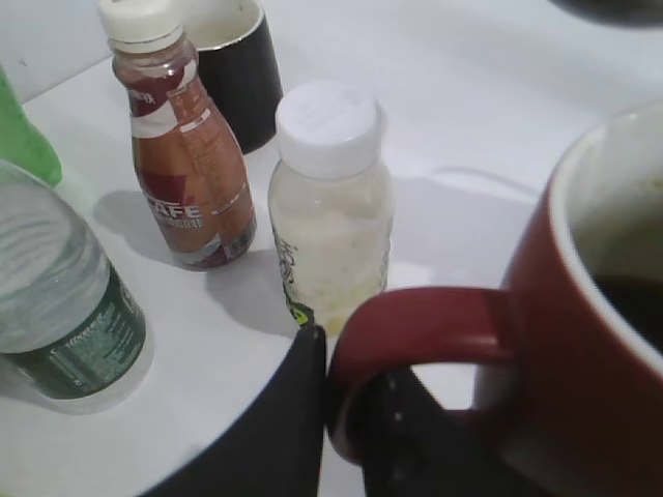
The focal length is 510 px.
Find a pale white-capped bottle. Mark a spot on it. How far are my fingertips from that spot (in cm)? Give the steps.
Where the fingertips would meet: pixel (343, 381), depth ~ 12.0 cm
Pale white-capped bottle: pixel (329, 207), depth ~ 19.7 cm
Forward = object depth - fingertip depth = 19.7 - 12.0 = 7.7 cm
Right of the fingertips ~ -0.3 cm
Down from the fingertips ~ -4.5 cm
Distance = sqrt(forward**2 + right**2 + down**2) = sqrt(7.7**2 + (-0.3)**2 + (-4.5)**2) = 8.9 cm
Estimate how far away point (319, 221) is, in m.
0.200
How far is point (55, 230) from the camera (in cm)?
18.8
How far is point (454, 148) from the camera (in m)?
0.374
